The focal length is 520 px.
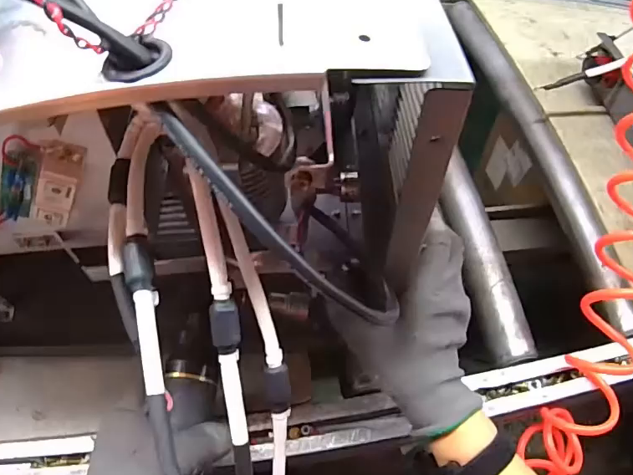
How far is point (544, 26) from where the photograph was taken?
718 millimetres

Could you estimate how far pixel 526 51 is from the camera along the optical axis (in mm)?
683

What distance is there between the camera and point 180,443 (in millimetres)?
309

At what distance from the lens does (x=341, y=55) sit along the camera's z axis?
19.1 centimetres

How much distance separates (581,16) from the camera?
746 millimetres
